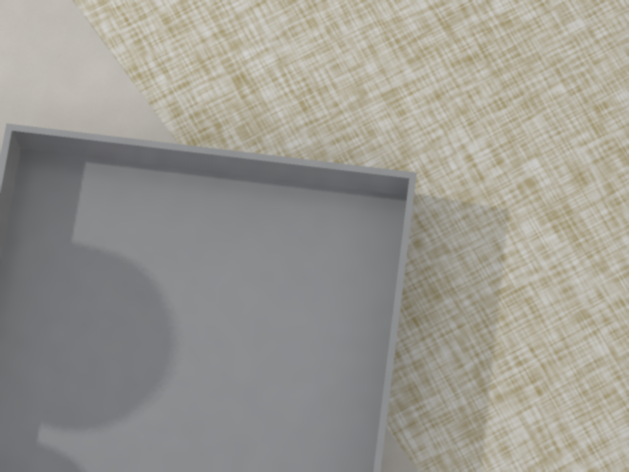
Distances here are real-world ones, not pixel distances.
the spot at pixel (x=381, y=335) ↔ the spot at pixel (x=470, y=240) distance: 2.3 in
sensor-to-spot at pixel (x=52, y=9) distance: 34.7 in
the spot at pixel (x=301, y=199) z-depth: 33.5 in
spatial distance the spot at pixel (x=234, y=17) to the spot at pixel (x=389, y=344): 7.0 in
